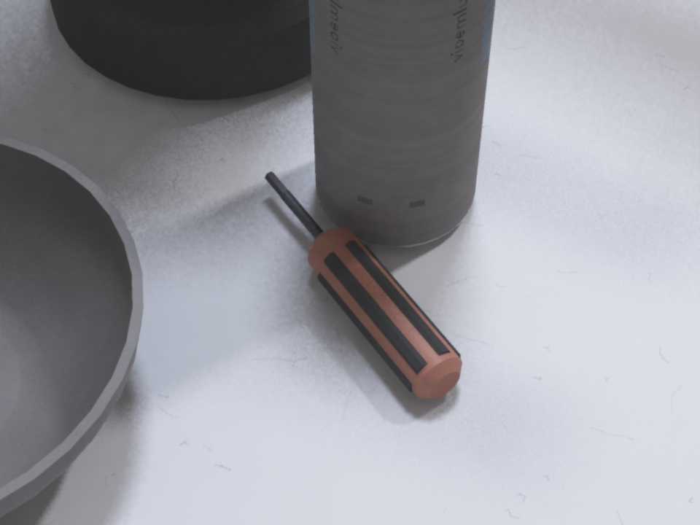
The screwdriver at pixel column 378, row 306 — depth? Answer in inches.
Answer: The camera is 16.3 inches from the screwdriver at pixel column 378, row 306.
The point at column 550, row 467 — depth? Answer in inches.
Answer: The camera is 15.8 inches from the point at column 550, row 467.
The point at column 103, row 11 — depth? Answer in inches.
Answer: The camera is 18.4 inches from the point at column 103, row 11.
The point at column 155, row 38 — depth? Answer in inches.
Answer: The camera is 18.2 inches from the point at column 155, row 38.
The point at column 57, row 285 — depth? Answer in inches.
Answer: The camera is 16.8 inches from the point at column 57, row 285.
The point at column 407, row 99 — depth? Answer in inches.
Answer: The camera is 15.3 inches from the point at column 407, row 99.
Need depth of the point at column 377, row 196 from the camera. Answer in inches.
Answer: The camera is 16.7 inches from the point at column 377, row 196.
